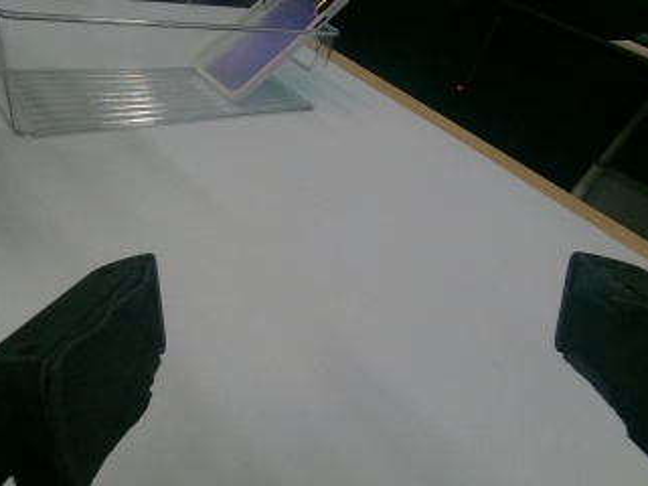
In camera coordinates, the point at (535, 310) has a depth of 28.2 cm.
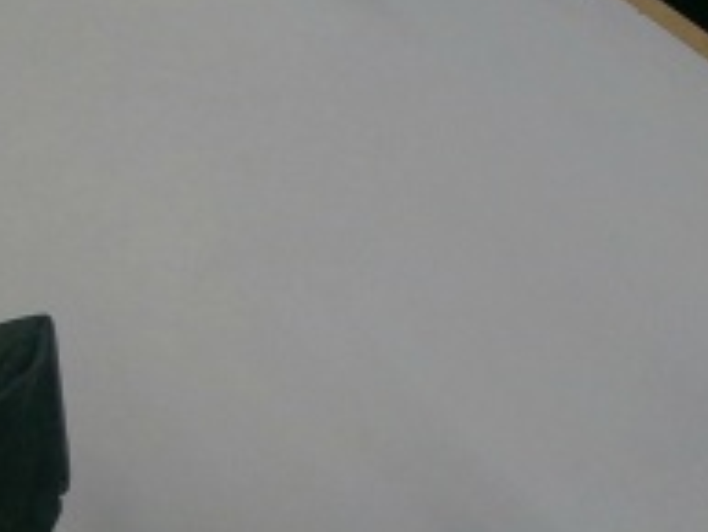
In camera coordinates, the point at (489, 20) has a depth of 35.2 cm.
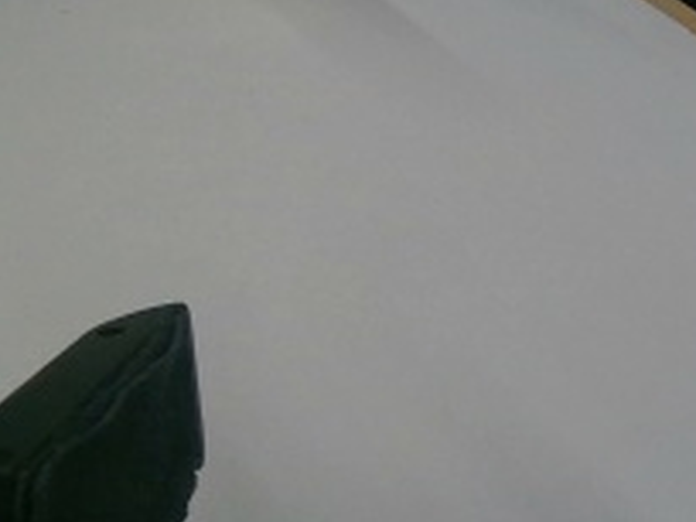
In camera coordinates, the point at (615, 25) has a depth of 38.3 cm.
